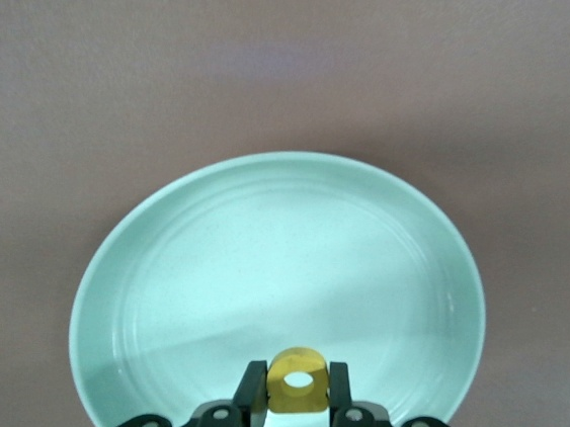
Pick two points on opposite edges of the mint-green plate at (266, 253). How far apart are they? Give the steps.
Physical size: about 18.2 cm
Edges: (76, 294), (480, 285)
Apparent size = sqrt((480 - 76)^2 + (294 - 285)^2) = 404 px
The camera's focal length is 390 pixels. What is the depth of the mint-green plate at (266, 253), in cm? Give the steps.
Distance = focal length * physical size / apparent size = 390 * 18.2 / 404 = 17.6 cm
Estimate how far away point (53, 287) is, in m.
0.19
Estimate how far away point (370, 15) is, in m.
0.17
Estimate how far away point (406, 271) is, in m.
0.20
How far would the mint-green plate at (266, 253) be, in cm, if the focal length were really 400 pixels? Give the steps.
Distance = focal length * physical size / apparent size = 400 * 18.2 / 404 = 18.0 cm
